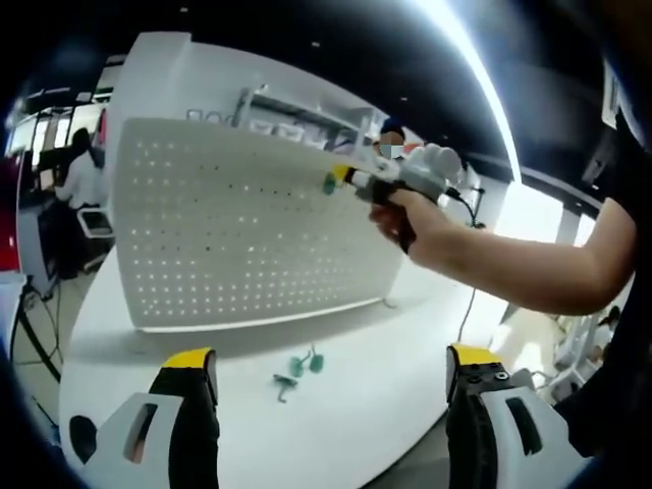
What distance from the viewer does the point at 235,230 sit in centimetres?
33.0

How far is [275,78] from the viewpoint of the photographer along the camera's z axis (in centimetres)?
216.4

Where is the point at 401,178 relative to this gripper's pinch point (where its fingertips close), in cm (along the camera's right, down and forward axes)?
(9.7, -14.2, 13.7)

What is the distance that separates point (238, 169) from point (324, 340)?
0.38 m

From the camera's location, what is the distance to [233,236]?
0.33 metres

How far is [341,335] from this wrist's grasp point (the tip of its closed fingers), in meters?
0.39

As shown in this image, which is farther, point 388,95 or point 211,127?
point 388,95

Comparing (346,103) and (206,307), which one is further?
(346,103)

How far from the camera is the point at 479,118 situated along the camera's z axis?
2468mm

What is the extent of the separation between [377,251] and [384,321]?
0.658 feet

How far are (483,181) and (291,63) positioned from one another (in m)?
5.15

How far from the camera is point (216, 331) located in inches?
14.64

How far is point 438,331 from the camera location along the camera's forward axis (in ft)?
1.87

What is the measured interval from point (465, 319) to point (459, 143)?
452.6 centimetres

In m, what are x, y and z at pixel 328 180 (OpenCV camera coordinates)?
(-0.001, -0.127, 0.391)

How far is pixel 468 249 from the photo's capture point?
18.2 centimetres

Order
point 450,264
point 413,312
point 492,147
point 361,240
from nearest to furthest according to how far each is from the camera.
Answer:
point 450,264 < point 361,240 < point 413,312 < point 492,147

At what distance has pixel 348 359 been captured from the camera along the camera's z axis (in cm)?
40.9

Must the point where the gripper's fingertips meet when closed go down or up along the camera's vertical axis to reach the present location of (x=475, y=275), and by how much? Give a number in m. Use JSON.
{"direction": "up", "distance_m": 0.024}

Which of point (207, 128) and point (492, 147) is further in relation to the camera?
point (492, 147)

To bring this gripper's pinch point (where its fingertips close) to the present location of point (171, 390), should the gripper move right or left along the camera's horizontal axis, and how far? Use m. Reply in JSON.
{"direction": "left", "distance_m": 0.059}

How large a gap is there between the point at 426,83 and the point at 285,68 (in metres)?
1.96

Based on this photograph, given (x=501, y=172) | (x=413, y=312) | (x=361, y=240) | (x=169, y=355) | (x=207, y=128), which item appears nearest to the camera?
(x=207, y=128)

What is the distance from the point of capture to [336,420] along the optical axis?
0.868 feet

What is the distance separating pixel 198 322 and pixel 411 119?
434.7 cm

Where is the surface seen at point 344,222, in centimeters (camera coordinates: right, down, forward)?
(3.3, -5.6, 45.7)

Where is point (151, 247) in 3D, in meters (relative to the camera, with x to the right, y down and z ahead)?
(-0.276, -0.003, 0.253)
